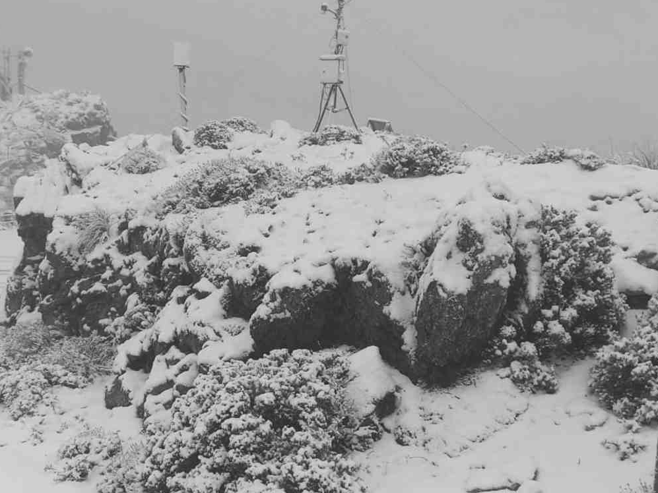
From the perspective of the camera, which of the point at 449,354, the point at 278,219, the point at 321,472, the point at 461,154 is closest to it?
the point at 321,472

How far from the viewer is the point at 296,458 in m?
7.42

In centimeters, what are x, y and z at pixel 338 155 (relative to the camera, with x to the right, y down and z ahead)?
(20, -222, 1428)

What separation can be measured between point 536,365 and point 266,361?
397 cm

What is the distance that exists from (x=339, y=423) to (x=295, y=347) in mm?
1683

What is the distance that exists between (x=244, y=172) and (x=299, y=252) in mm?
3677

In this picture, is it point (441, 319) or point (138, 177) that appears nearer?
point (441, 319)

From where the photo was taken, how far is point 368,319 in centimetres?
924

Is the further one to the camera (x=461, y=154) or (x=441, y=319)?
(x=461, y=154)

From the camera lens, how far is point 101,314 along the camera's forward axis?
1300cm

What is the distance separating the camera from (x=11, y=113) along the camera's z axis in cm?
6077

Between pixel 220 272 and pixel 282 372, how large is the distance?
277 cm

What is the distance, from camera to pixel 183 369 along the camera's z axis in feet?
31.5

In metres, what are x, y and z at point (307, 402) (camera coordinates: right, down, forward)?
(-0.30, 2.15, 7.87)

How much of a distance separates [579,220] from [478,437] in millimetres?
4417

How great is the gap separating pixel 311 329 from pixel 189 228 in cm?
382

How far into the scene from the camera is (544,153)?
494 inches

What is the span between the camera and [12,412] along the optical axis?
34.3 ft

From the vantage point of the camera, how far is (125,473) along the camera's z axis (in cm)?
808

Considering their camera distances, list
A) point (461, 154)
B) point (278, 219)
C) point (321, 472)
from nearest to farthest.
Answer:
point (321, 472), point (278, 219), point (461, 154)

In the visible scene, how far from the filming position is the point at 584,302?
8880mm

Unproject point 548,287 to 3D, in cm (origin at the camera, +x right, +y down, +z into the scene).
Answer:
(336, 65, 915)

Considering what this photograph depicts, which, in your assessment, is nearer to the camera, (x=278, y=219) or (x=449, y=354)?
(x=449, y=354)
